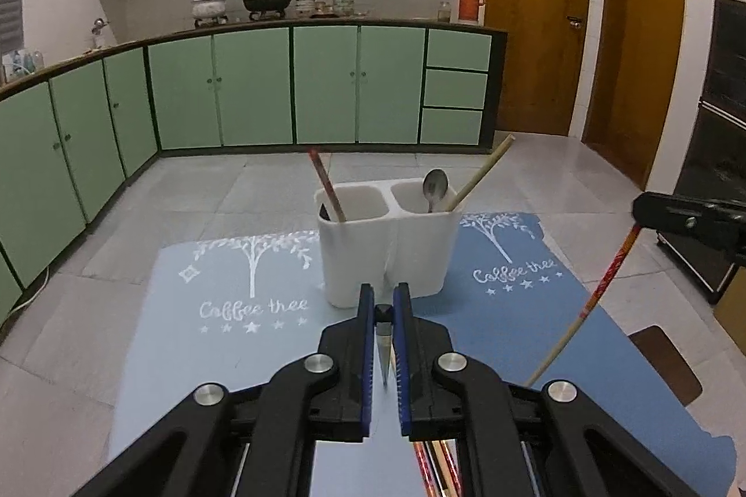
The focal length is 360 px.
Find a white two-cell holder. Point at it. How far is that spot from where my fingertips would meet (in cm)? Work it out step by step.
Where the fingertips would meet: at (382, 294), depth ≈ 13.1 cm
White two-cell holder: at (387, 242), depth ≈ 35.5 cm
Forward = object depth − fingertip depth = 35.5 − 13.1 = 22.4 cm
Right of the fingertips ≈ 0.5 cm
Down from the fingertips ≈ 0.7 cm
Straight-line distance = √(forward² + right² + down²) = √(22.4² + 0.5² + 0.7²) = 22.4 cm
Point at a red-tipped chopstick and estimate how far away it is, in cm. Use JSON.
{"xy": [419, 449], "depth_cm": 24.4}
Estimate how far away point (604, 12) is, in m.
2.038
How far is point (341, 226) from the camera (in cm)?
32.6
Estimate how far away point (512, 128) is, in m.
2.663
